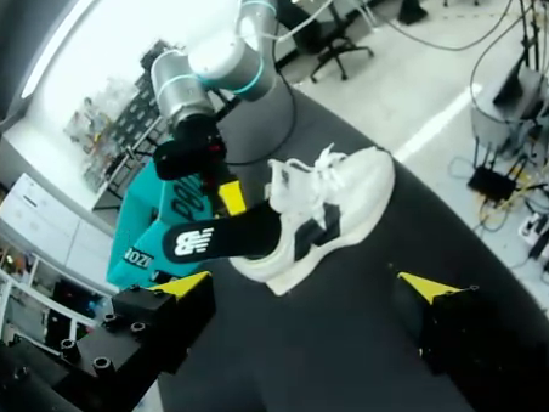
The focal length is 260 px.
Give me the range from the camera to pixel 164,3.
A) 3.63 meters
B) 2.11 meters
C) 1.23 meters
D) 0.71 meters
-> B)
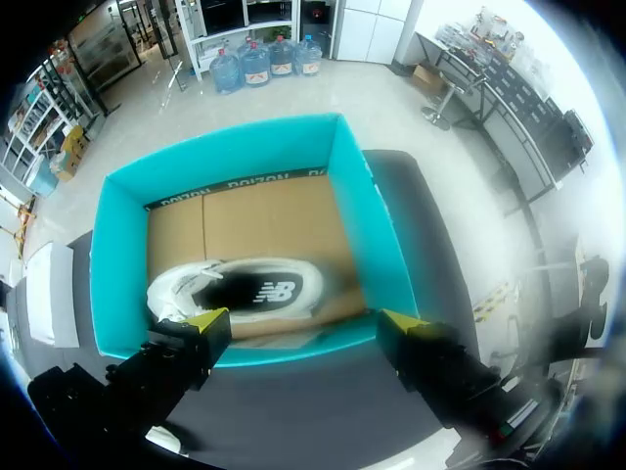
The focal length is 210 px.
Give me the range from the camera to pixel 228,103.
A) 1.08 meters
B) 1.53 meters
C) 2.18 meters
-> B)
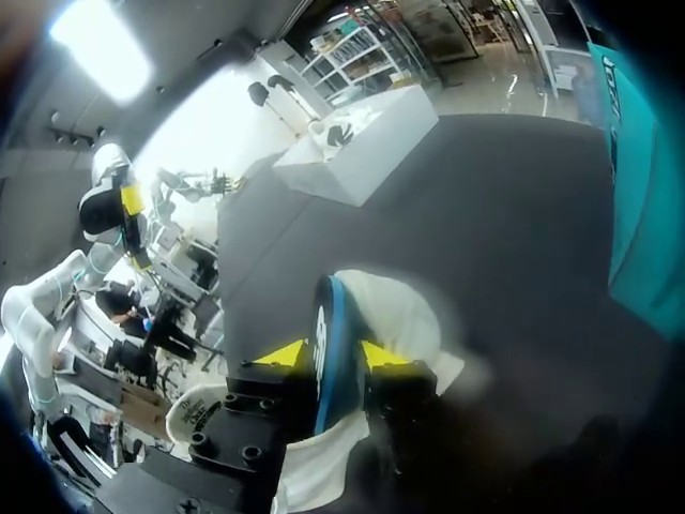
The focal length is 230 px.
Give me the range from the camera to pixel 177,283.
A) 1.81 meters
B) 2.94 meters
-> A)
